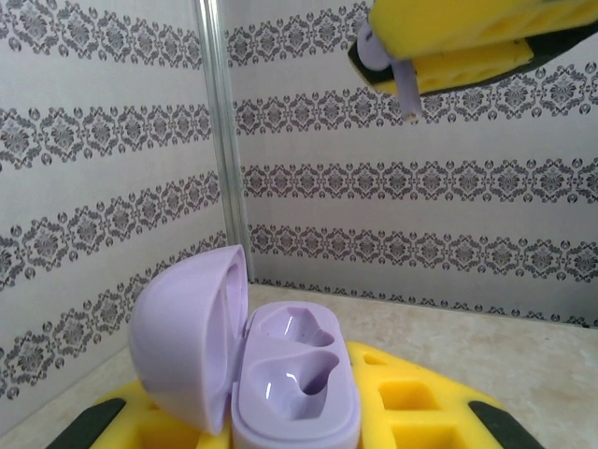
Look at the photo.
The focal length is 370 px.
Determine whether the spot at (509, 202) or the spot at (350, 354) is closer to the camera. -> spot at (350, 354)
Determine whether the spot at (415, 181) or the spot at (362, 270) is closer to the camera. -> spot at (415, 181)
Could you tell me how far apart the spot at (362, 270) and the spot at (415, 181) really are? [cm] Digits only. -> 21.3
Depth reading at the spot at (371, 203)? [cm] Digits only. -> 70.4
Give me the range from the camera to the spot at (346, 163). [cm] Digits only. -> 70.1
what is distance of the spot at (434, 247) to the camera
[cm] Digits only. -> 67.9
